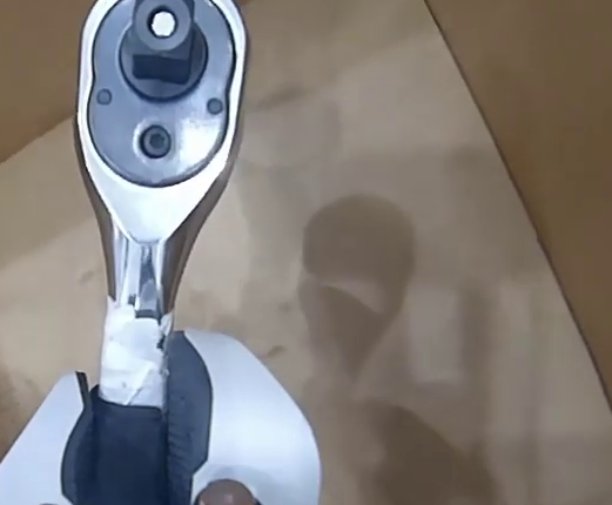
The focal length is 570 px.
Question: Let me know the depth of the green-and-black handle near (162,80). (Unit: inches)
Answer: 3.9 inches

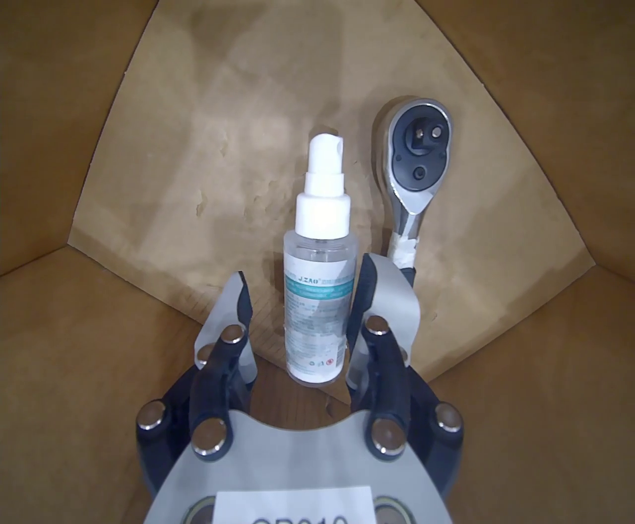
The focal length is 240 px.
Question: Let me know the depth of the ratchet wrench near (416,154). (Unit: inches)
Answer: 4.1 inches

